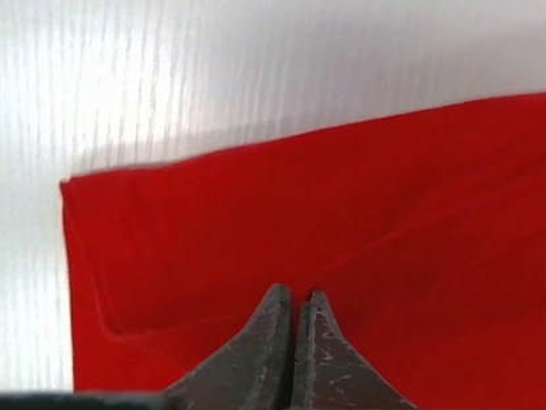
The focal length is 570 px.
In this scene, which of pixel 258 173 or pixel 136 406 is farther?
pixel 258 173

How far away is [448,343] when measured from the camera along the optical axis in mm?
233

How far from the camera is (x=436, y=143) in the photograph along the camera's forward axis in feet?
0.702

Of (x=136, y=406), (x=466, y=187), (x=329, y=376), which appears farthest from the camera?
(x=466, y=187)

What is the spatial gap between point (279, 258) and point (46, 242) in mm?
89

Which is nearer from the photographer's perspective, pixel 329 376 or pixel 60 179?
pixel 329 376

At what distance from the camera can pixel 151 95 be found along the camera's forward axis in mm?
217

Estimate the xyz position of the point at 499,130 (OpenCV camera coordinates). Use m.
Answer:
(0.087, -0.029, 0.214)

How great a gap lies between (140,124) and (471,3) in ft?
0.441

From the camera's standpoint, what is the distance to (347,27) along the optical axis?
217 millimetres

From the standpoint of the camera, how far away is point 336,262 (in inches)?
8.44

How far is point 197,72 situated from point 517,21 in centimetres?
12.6

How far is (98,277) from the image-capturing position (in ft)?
0.709

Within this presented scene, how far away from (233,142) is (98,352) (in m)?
0.097

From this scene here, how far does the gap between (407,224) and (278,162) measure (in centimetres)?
5.4

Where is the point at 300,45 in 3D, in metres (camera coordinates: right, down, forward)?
(0.011, -0.060, 0.217)

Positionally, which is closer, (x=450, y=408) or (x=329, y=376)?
(x=329, y=376)

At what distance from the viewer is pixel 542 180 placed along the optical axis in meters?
0.214

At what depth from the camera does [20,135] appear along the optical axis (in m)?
0.216

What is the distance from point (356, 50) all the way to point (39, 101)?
11.8 centimetres

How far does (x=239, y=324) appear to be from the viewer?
21.5 centimetres

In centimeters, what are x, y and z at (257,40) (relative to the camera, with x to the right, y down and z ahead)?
(-0.5, -6.1, 21.6)

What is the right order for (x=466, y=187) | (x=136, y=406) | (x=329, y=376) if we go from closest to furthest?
(x=136, y=406)
(x=329, y=376)
(x=466, y=187)
